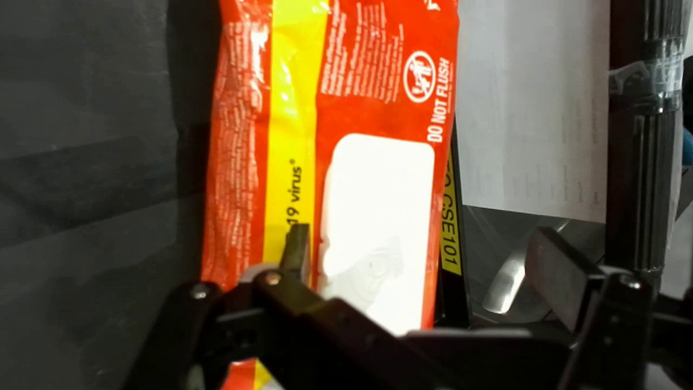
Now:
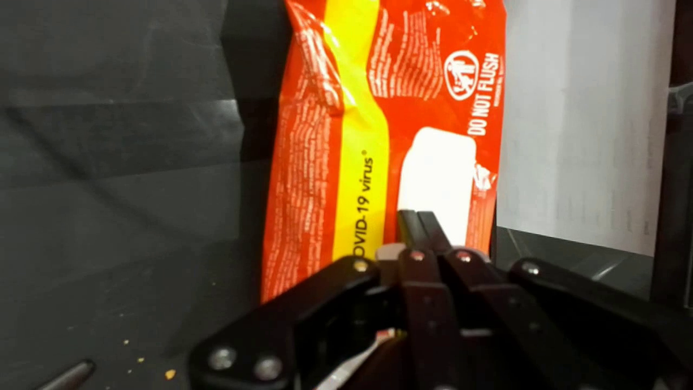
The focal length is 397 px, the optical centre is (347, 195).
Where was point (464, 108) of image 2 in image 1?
[423, 111]
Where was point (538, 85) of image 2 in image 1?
[486, 68]
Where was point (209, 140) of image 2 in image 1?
[170, 173]
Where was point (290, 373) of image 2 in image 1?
on the gripper
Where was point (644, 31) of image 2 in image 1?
[581, 13]
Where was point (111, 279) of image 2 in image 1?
[83, 336]
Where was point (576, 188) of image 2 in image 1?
[529, 165]
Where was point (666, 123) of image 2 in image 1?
[609, 102]
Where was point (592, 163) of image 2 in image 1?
[542, 141]
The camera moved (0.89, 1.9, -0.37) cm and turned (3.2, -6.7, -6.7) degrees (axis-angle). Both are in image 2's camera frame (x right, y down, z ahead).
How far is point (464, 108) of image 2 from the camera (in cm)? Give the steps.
Match in image 1: (423, 111)
Lens distortion: small
Corrected for the turn = (423, 111) rotated by (-3.2, 6.7, 6.7) degrees = (480, 144)
Shift in y = 144 - 108 = 36 px
Pixels from centre = 144 - 195 = -51 px
Depth = (focal length * move down - pixels from centre * move ahead) / shift = (397 * 1.9 - (-51) * (-0.37)) / 36 = (754.3 - 18.87) / 36 = 735.43 / 36 = 20.4 cm
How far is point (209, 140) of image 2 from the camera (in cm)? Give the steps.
Match in image 1: (170, 173)
Lens distortion: small
Corrected for the turn = (170, 173) rotated by (-3.2, 6.7, 6.7) degrees = (226, 179)
Shift in y = 179 - 140 = 39 px
Pixels from centre = 179 - 195 = -16 px
Depth = (focal length * move down - pixels from centre * move ahead) / shift = (397 * 1.9 - (-16) * (-0.37)) / 39 = (754.3 - 5.92) / 39 = 748.38 / 39 = 19.2 cm
